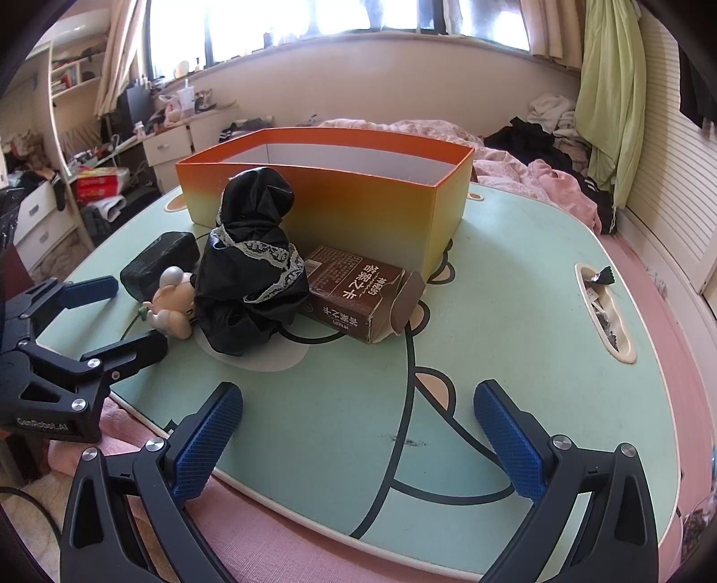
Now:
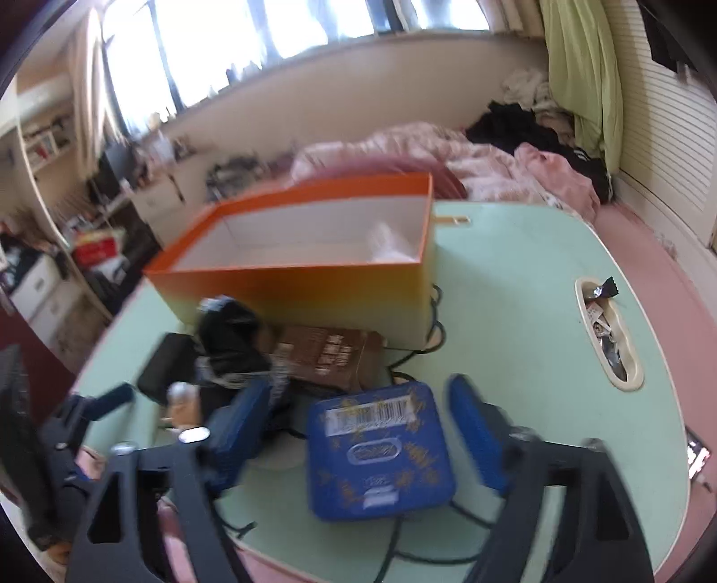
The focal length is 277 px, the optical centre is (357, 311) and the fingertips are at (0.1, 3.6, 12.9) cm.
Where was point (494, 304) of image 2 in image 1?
[505, 267]
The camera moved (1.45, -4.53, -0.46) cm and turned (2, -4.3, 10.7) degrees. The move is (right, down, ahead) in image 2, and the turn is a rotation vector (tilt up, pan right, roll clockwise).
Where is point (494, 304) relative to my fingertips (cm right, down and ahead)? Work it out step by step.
In image 1: (505, 267)
Lens distortion: too large to triangulate
Depth by eye ≈ 18.7 cm
Right of the camera ≈ 10.2 cm
Down from the camera ≈ -0.5 cm
Offset = (right, down, depth) − fingertips = (10.2, -0.5, 18.7) − (0.1, 3.6, 12.9) = (10.1, -4.1, 5.8) cm
Would the fingertips close on that exact spot? no
